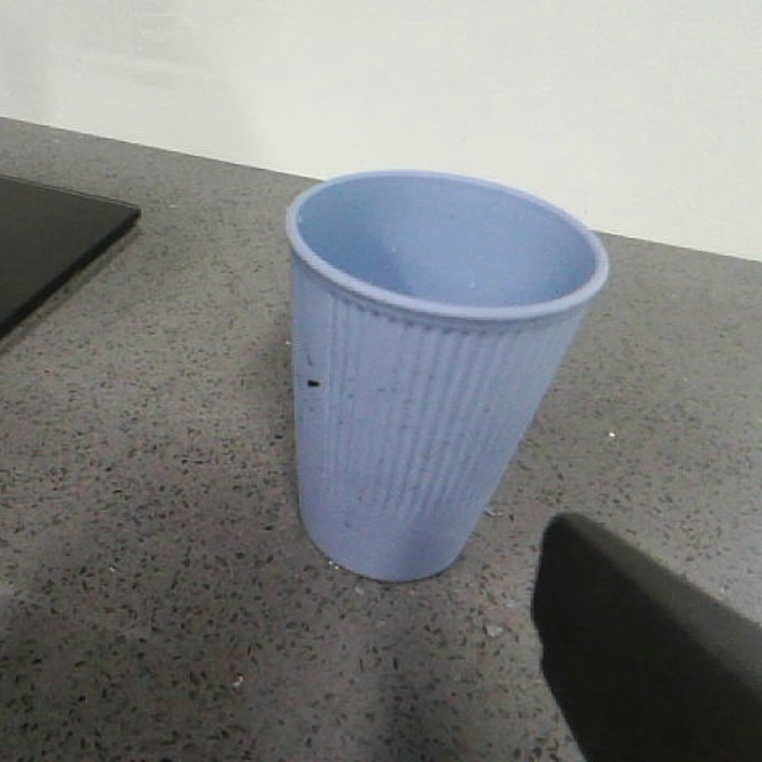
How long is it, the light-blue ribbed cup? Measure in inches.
The true length of the light-blue ribbed cup, not its pixel size, is 4.5 inches.
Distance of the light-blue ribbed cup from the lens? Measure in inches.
From where the picture was taken, the light-blue ribbed cup is about 9.7 inches away.
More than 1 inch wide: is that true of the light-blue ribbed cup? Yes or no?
yes
